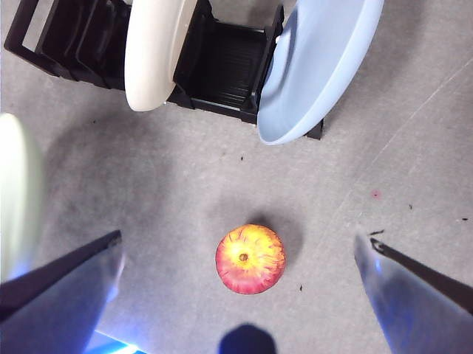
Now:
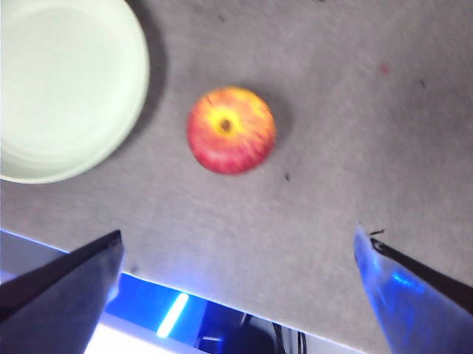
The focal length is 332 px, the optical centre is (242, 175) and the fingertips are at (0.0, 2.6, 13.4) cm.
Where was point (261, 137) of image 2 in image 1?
[270, 268]
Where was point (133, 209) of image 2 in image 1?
[180, 313]
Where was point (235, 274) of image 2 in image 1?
out of view
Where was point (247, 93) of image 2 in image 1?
[260, 229]
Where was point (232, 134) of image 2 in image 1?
[248, 264]
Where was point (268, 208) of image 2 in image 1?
[286, 315]
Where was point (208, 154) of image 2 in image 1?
[230, 281]
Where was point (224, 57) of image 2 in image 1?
[244, 188]
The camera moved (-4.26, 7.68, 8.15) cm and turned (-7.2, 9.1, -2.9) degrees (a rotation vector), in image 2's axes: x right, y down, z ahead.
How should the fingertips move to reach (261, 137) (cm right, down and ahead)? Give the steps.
In image 1: (270, 268)
Lens distortion: small
Corrected for the turn = (270, 268) rotated by (7.2, -9.1, 2.9) degrees = (213, 224)
Parallax in y = 224 - 137 = 87 px
Pixels from centre = 224 - 175 = 49 px
Depth = (focal length * move down - pixels from centre * move ahead) / parallax = (332 * 7.68 - 49 * 8.15) / 87 = (2549.76 - 399.35) / 87 = 2150.41 / 87 = 24.7 cm
Right of the camera = (x - centre x) * depth / focal length = (261 - 242) * 24.7 / 332 = 1.4 cm
Down from the camera = (y - centre y) * depth / focal length = (137 - 175) * 24.7 / 332 = -2.8 cm
From the fingertips = (right, down, depth) - fingertips = (1.4, -2.8, 24.7) - (0.0, 2.6, 13.4) = (1.4, -5.4, 11.3) cm
If I closed now, would that point be between the fingertips? no
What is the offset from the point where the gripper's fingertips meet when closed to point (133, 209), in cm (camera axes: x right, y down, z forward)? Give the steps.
In image 1: (180, 313)
Lens distortion: small
Corrected for the turn = (180, 313) rotated by (7.2, -9.1, 2.9) degrees = (121, 267)
Parallax in y = 267 - 209 = 58 px
Pixels from centre = 267 - 175 = 92 px
Depth = (focal length * move down - pixels from centre * move ahead) / parallax = (332 * 7.68 - 92 * 8.15) / 58 = (2549.76 - 749.8) / 58 = 1799.96 / 58 = 31.0 cm
Right of the camera = (x - centre x) * depth / focal length = (133 - 242) * 31.0 / 332 = -10.2 cm
Down from the camera = (y - centre y) * depth / focal length = (209 - 175) * 31.0 / 332 = 3.2 cm
From the fingertips = (right, down, depth) - fingertips = (-10.2, 3.2, 31.0) - (0.0, 2.6, 13.4) = (-10.2, 0.6, 17.6) cm
If I closed now, would that point be between the fingertips? no
